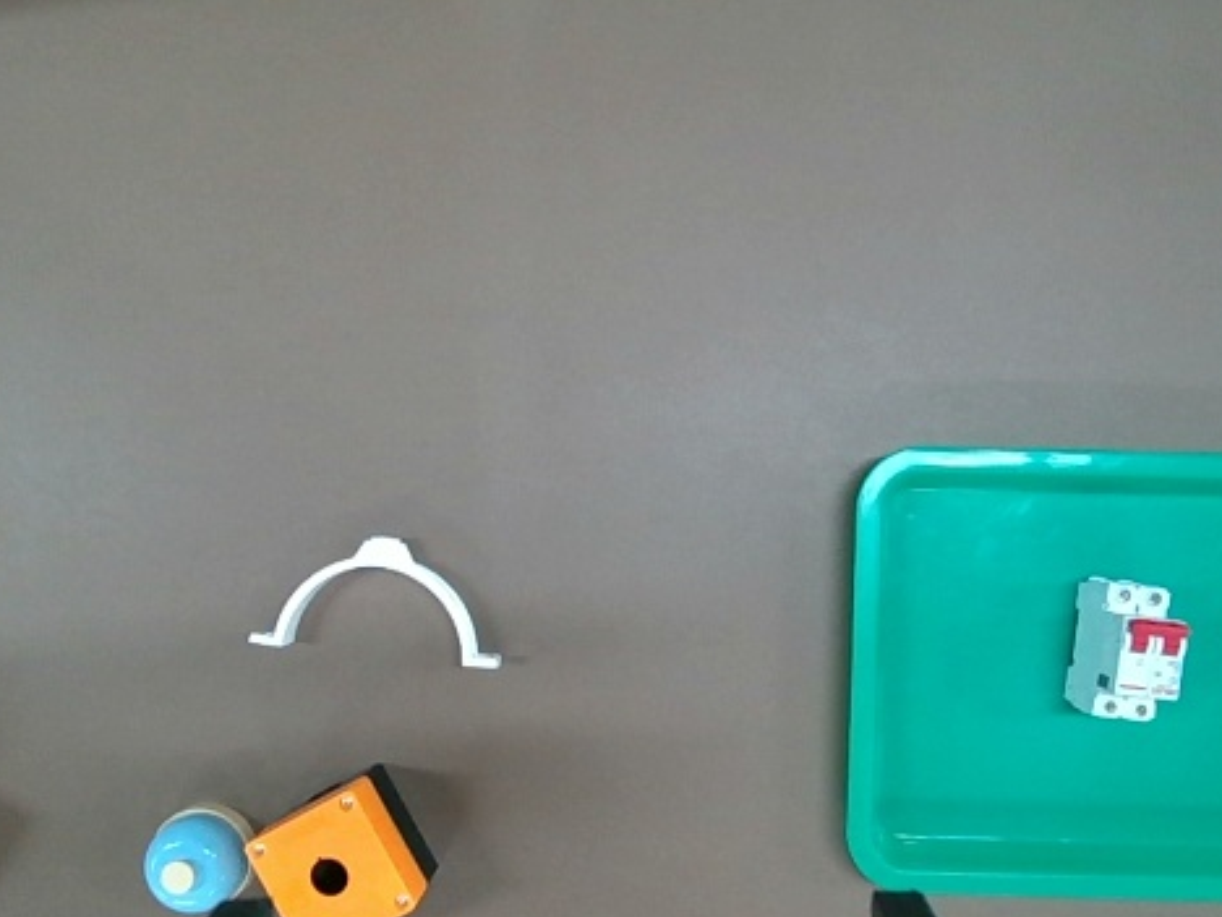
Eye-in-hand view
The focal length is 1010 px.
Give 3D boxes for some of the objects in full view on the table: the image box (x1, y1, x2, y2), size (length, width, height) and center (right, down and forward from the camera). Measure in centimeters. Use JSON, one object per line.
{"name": "white plastic arch", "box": [248, 536, 501, 669], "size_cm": [14.7, 7.2, 1.8], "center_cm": [-13.9, 8.3, 61.3]}

